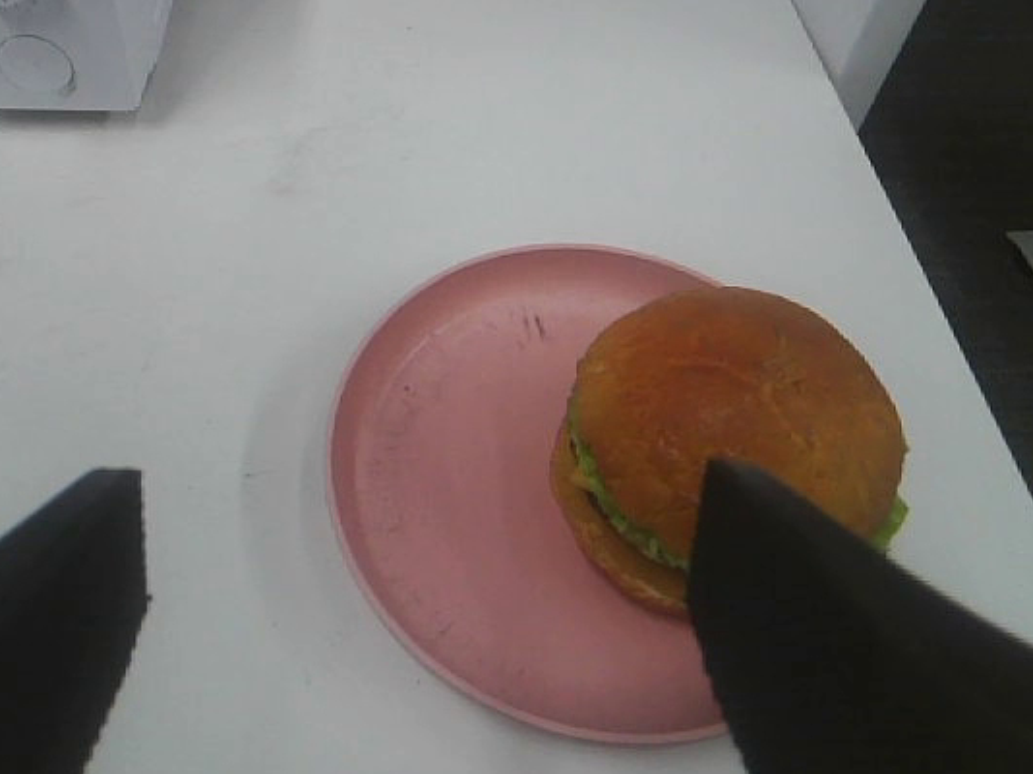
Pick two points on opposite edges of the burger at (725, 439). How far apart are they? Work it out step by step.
Real size: about 12.1 cm
Endpoints: (555, 496), (882, 387)
Apparent size = sqrt((882 - 555)^2 + (496 - 387)^2) = 345 px
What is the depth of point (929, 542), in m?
0.388
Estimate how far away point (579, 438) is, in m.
0.338
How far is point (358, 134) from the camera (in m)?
0.530
